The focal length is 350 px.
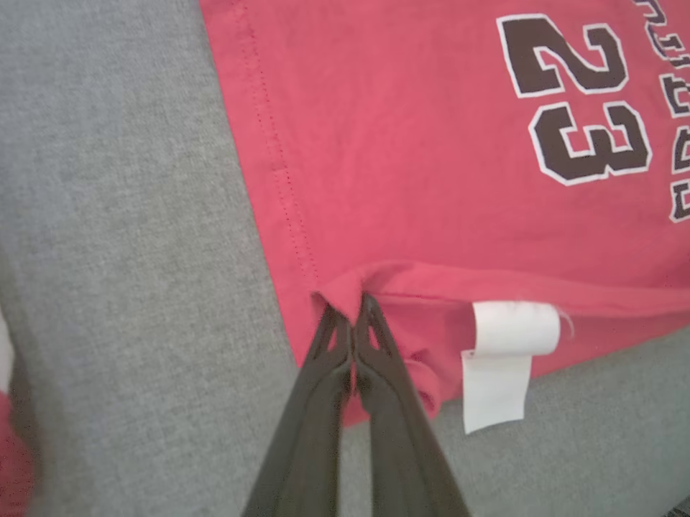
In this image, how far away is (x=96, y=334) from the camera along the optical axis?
0.118 metres

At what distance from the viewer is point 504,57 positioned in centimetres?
17.3

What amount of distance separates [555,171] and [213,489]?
0.198 metres

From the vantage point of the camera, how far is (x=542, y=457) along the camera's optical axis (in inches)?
6.02

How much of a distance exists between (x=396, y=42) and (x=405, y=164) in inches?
2.24

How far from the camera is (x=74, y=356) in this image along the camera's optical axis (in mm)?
115

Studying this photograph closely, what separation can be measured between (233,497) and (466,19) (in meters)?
0.230

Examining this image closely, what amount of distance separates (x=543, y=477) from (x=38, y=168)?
24.3 centimetres

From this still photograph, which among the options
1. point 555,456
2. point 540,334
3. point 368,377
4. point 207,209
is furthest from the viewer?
point 555,456

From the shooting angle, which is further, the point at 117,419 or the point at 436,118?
the point at 436,118

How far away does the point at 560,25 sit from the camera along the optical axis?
18.3 centimetres

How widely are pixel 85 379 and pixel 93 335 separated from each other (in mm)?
15

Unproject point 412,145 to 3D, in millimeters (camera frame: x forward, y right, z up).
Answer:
(151, 29, 48)

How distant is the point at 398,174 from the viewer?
0.483 feet

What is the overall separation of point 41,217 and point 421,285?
132 mm

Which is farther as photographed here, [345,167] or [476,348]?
[345,167]

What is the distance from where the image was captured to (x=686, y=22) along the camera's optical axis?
8.74 inches

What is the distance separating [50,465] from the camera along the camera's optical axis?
0.109 meters

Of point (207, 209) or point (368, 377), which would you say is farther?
point (207, 209)

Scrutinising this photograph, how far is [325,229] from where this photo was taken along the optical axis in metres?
0.137

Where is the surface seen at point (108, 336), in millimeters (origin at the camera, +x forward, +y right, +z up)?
(118, -80, -27)

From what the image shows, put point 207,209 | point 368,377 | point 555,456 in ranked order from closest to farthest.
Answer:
point 368,377 < point 207,209 < point 555,456

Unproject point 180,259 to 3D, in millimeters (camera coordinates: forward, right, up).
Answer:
(128, -59, 0)
